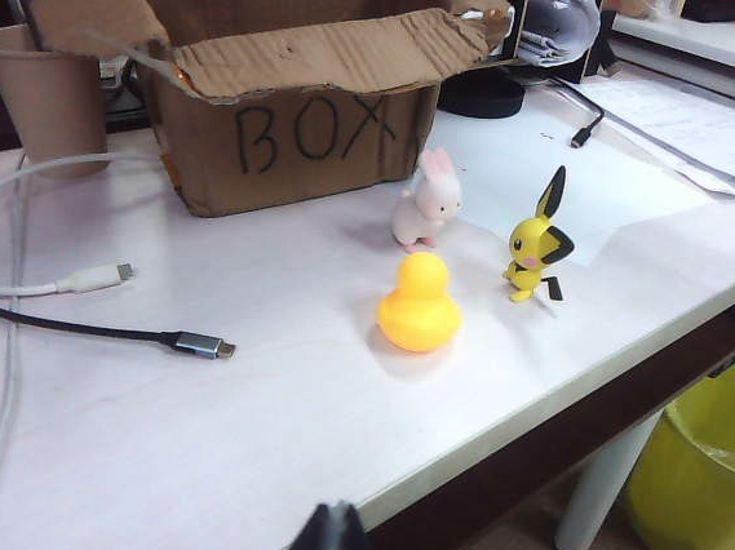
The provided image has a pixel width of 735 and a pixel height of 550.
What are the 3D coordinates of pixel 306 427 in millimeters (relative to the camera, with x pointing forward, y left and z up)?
(264, 27, -69)

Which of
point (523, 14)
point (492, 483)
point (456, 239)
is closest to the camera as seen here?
point (492, 483)

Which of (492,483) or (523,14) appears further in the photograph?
(523,14)

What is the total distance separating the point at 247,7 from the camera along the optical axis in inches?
16.20

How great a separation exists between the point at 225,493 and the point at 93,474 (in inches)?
2.12

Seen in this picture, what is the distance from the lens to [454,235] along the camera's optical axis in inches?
16.16

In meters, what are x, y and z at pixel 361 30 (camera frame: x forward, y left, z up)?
(0.340, 0.003, 0.140)

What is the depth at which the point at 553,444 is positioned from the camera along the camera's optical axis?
0.358m

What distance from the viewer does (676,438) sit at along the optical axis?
87.1cm

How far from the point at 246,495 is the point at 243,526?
1.3cm

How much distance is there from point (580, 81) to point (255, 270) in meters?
0.560

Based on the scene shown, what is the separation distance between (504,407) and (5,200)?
1.172ft

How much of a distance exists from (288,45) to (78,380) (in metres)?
0.197

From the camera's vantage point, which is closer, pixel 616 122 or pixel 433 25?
pixel 433 25

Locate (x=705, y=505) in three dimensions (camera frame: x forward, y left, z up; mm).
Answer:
(873, -520, -354)

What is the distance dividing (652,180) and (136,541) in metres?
0.479

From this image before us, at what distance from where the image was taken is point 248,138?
37.7cm

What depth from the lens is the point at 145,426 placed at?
261 millimetres

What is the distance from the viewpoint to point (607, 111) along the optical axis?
0.645m

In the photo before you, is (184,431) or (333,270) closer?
(184,431)

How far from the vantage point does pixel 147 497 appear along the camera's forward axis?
23.3 centimetres

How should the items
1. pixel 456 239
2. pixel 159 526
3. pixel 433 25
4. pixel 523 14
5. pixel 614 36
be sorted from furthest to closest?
pixel 614 36 → pixel 523 14 → pixel 456 239 → pixel 433 25 → pixel 159 526

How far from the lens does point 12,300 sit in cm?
32.8
